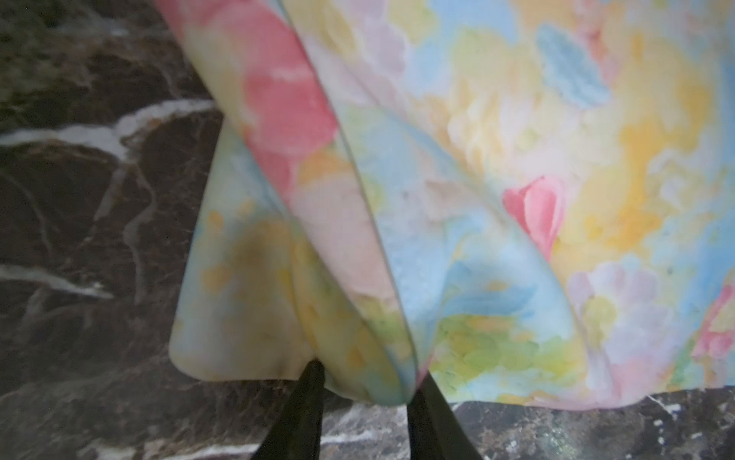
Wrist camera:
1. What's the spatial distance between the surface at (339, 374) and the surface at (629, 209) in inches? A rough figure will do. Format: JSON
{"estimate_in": 4}
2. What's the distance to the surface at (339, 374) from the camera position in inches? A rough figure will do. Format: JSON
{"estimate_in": 3}
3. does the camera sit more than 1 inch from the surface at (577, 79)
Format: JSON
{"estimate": true}
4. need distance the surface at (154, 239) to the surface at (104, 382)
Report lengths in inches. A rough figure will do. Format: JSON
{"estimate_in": 2}
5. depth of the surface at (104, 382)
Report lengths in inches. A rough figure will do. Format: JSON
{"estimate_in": 3}
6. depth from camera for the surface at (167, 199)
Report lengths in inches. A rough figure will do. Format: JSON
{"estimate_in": 3}
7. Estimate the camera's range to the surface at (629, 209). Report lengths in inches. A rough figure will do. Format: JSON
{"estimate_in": 4}
